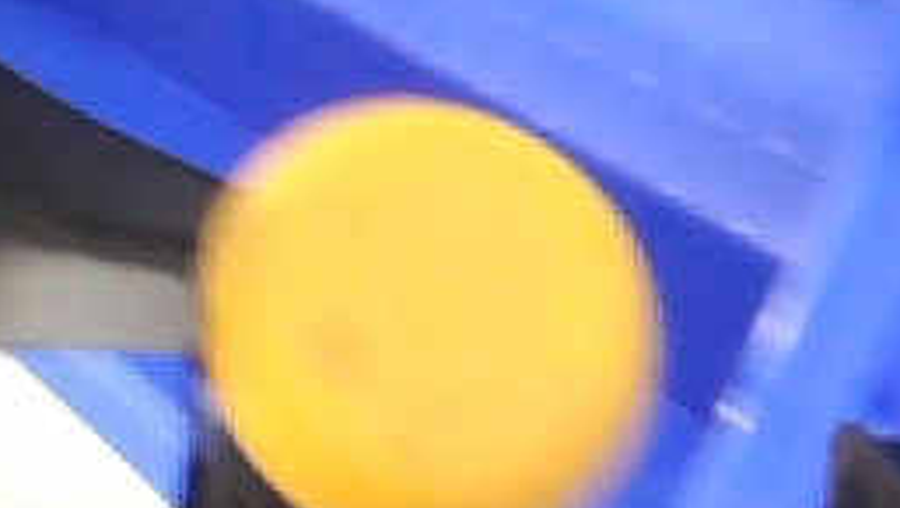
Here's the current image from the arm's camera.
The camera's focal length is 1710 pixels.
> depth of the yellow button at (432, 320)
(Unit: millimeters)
148 mm.
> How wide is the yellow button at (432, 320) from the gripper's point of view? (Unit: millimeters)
42 mm.
